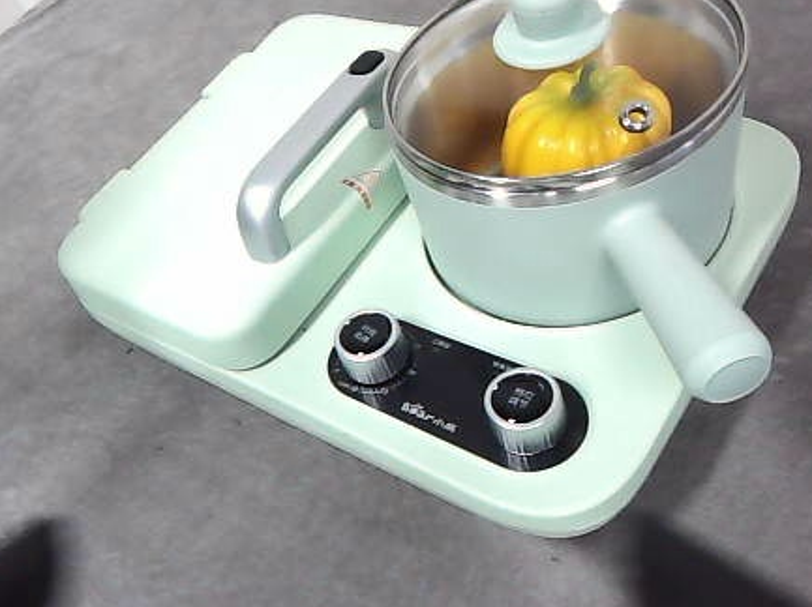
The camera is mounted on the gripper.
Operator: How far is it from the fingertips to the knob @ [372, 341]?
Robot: 28.3 cm from the fingertips.
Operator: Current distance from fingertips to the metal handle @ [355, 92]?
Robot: 35.5 cm, roughly.
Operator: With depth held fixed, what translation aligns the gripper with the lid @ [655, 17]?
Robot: Move 14.1 cm right and 6.8 cm up.
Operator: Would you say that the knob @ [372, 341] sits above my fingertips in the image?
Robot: Yes.
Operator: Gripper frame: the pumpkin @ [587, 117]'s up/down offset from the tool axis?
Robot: Should be 2.5 cm up.
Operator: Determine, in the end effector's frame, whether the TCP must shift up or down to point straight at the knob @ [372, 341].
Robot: Go down.
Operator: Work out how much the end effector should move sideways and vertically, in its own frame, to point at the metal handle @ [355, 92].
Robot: Shift 0.6 cm right and 3.2 cm up.
